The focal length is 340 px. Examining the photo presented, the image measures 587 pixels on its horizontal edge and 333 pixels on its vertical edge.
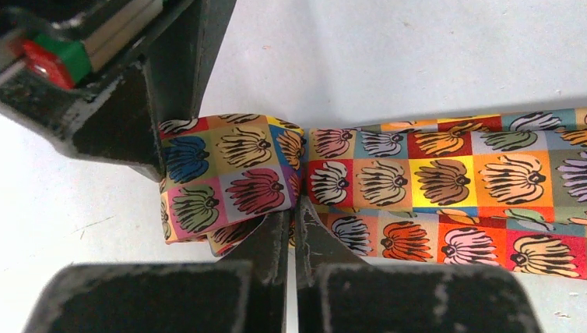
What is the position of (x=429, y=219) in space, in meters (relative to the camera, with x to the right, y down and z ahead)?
(0.052, 0.020, 0.127)

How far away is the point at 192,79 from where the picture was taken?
0.111 meters

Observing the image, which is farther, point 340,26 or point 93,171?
point 93,171

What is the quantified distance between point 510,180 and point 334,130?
0.226 ft

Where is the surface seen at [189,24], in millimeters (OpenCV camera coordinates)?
(-29, -39, 92)

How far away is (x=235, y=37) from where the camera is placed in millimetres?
188

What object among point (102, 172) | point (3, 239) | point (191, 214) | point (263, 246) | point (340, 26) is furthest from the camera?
point (3, 239)

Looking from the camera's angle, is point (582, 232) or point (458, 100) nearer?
point (582, 232)

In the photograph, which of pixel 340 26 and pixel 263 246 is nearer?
pixel 263 246

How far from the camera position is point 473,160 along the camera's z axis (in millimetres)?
121

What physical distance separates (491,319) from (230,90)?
0.564 ft

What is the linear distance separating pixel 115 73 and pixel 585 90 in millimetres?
153

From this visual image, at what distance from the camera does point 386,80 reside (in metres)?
0.150

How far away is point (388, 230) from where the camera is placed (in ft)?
0.434

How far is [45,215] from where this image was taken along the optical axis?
0.231 meters

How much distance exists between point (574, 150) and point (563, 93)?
27 millimetres

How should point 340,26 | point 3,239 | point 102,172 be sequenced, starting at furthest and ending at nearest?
1. point 3,239
2. point 102,172
3. point 340,26

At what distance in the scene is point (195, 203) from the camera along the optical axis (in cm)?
11.9

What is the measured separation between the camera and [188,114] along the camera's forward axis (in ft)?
0.420

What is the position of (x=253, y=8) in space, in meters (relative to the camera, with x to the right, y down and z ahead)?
(-0.022, -0.088, 0.186)

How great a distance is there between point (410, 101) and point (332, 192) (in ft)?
0.172

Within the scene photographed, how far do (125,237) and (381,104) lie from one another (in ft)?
0.534

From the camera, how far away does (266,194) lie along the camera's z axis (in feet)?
0.398
